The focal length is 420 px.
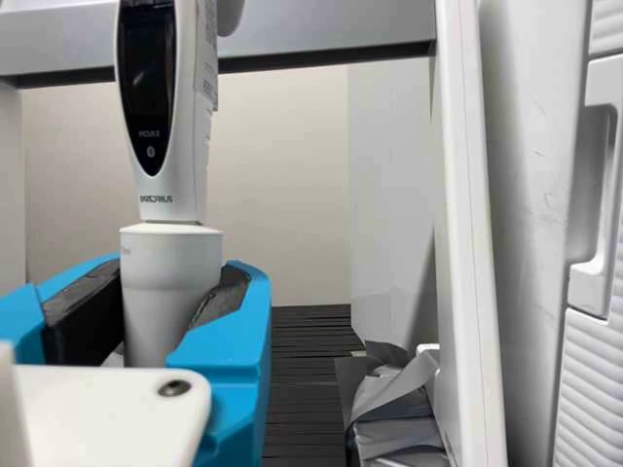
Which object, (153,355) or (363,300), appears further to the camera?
(363,300)

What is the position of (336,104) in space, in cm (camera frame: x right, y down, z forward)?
(5.3, -27.2, 89.0)

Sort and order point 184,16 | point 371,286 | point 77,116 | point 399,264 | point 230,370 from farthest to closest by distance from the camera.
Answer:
point 77,116 → point 371,286 → point 399,264 → point 184,16 → point 230,370

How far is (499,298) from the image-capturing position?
0.836 feet

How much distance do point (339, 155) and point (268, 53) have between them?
0.685 meters

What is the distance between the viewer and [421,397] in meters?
0.284

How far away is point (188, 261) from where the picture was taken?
0.352 feet

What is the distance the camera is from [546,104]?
0.208m

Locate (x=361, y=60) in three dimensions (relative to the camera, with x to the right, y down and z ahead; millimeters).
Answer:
(28, -95, 234)

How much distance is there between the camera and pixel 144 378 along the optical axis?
6.6cm

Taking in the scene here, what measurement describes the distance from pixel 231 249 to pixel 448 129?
0.792 metres

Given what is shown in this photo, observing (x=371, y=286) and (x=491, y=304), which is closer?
(x=491, y=304)

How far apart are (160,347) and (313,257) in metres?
0.838

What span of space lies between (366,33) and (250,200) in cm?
73.2

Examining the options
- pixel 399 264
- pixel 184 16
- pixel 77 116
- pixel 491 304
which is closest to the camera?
pixel 184 16

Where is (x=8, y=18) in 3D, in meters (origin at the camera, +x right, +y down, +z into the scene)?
(-0.174, -0.124, 0.245)

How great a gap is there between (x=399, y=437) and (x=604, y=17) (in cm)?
23.2

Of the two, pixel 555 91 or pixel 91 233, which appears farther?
pixel 91 233

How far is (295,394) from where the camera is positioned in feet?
1.633

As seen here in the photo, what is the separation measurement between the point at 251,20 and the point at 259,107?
2.287 ft

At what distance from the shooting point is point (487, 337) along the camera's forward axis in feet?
0.659

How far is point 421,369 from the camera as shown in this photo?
0.276 metres

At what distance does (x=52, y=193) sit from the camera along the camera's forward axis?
963 mm
